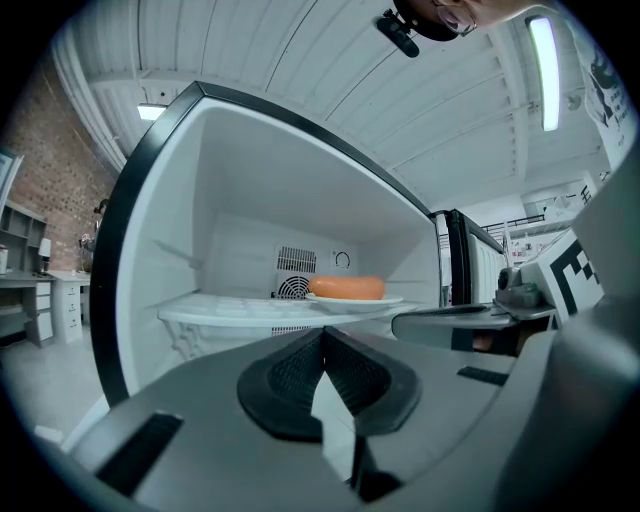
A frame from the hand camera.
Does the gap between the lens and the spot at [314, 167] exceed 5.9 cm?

yes

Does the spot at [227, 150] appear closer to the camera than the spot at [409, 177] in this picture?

yes

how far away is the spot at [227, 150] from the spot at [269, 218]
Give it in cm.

Roughly 15.2 cm.

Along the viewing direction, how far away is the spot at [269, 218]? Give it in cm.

26.0 cm from the camera.

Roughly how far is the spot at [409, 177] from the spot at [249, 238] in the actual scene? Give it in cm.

Straight line: 284.4 cm.

